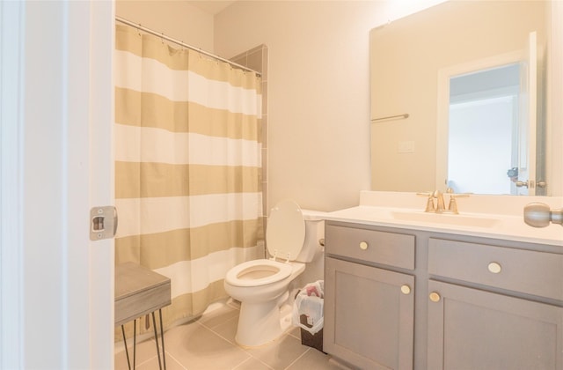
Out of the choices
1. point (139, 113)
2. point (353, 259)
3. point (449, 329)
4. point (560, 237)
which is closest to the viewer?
point (560, 237)

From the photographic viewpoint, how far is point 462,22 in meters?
1.36

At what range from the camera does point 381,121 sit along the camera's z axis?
5.31 ft

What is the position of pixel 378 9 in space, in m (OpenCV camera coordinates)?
(0.60, -1.08, 1.61)

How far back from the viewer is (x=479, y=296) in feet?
3.08

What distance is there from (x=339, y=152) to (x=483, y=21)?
978mm

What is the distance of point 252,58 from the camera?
227cm

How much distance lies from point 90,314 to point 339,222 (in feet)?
3.50

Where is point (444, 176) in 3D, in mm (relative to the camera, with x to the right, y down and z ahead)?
(886, -45, 1421)

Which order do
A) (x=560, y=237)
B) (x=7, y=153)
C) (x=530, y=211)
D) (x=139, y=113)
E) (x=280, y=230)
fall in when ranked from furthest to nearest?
(x=280, y=230) → (x=139, y=113) → (x=560, y=237) → (x=530, y=211) → (x=7, y=153)

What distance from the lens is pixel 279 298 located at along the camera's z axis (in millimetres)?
1667

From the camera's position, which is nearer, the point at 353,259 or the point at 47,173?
the point at 47,173

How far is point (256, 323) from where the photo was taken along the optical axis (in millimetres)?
1583

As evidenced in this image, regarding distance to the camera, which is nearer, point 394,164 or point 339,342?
point 339,342

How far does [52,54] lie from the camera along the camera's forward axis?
0.37 metres

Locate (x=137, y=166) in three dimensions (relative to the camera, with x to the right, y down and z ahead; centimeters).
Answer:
(-84, -10, 152)

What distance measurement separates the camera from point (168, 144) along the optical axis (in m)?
1.66

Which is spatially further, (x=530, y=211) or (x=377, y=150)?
(x=377, y=150)

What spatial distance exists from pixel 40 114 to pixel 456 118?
5.32ft

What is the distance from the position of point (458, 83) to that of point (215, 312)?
2145mm

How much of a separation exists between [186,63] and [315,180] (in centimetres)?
118

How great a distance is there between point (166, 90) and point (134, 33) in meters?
0.33

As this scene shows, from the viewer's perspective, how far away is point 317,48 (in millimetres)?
1879
